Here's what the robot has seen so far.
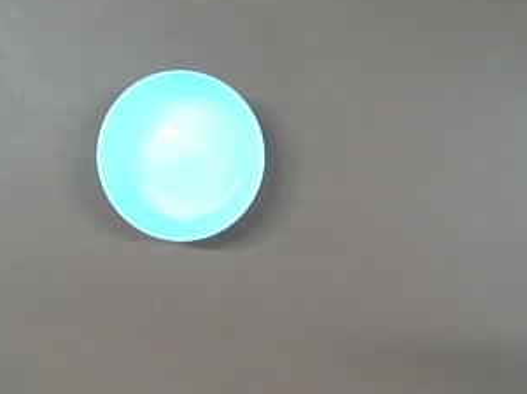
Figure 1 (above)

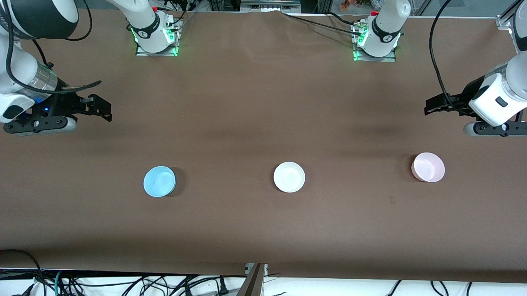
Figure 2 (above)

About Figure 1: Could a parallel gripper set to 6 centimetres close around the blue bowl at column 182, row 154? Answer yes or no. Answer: no
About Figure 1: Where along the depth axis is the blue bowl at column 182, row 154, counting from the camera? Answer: 51.8 centimetres
